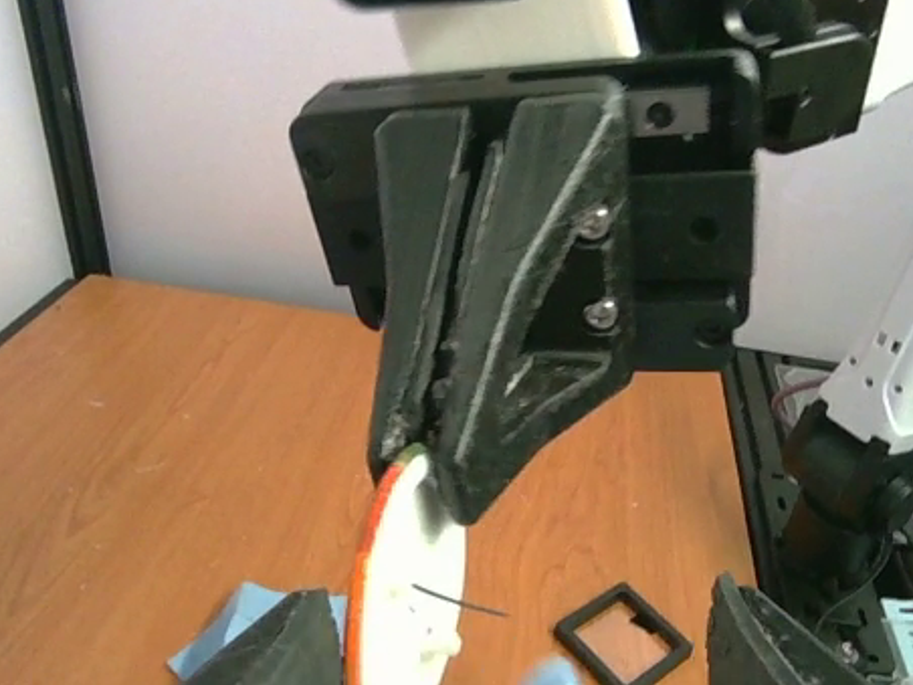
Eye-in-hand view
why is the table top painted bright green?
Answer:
it isn't green, it's brown wood
Camera view: the spot at (x=400, y=603) left or right of the gripper?
Answer:
left
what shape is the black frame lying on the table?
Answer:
roughly square, with an open middle
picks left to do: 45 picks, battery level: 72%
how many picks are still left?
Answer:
there are 45 picks left to do.
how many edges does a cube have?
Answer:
a cube has 12 edges.
If the end effector travels 25 millimeters straight along where it's pointed, does it stop short of the spot at (x=400, y=603)?
Answer:
nope
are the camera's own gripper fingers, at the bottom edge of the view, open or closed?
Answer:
they're open, with a wide gap between them.
